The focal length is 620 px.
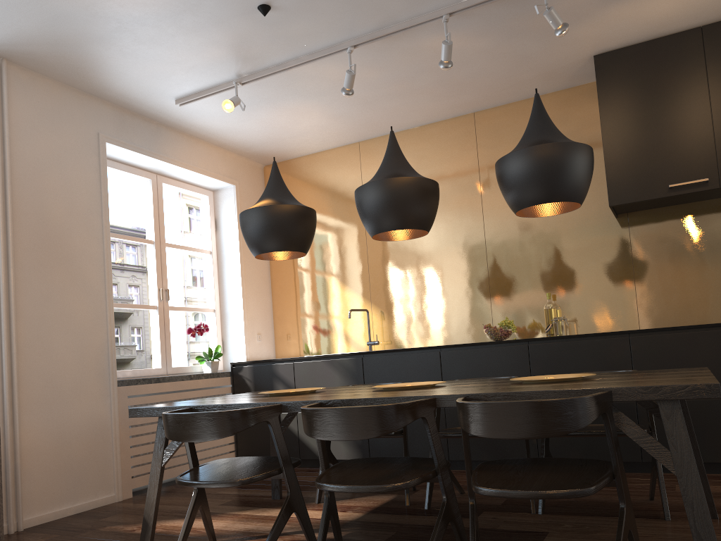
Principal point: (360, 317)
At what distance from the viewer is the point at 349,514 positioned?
11.1ft

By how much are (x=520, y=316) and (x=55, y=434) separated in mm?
3401

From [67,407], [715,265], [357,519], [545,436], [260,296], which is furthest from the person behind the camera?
[260,296]

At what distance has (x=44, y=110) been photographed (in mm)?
3991

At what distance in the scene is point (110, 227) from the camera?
184 ft

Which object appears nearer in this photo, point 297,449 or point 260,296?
point 297,449

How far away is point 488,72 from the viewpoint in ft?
14.5

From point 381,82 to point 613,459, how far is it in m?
3.32

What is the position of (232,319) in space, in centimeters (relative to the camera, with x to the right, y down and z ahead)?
(-116, 2, 563)

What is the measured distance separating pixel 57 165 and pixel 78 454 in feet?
6.14

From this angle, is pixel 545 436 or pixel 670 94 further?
pixel 670 94

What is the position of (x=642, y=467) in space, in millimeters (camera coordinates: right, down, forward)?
(1755, 933, 3875)

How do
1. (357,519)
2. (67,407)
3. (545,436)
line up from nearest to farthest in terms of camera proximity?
1. (545,436)
2. (357,519)
3. (67,407)

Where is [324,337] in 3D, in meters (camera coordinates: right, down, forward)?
(-0.33, 0.19, 5.73)

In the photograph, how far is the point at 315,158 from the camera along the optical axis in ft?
19.1

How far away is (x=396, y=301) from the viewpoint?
5.41 meters

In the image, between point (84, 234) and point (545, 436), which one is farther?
point (84, 234)

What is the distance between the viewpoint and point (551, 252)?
4.81 m

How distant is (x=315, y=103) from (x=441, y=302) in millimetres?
1882

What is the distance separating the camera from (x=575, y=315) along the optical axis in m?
4.72

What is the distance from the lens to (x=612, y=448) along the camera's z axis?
6.53ft

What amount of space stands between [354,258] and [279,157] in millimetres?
1240

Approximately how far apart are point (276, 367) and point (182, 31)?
8.49ft
